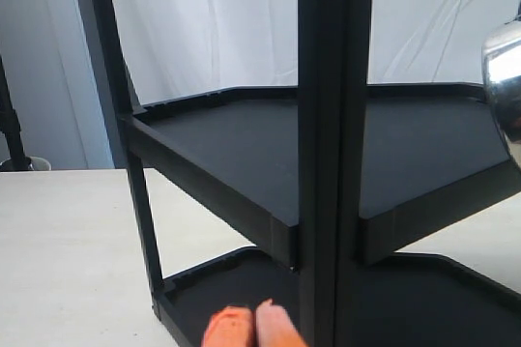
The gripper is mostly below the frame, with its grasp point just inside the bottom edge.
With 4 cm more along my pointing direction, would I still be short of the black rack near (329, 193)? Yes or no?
yes
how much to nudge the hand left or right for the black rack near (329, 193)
right by 3.0 cm
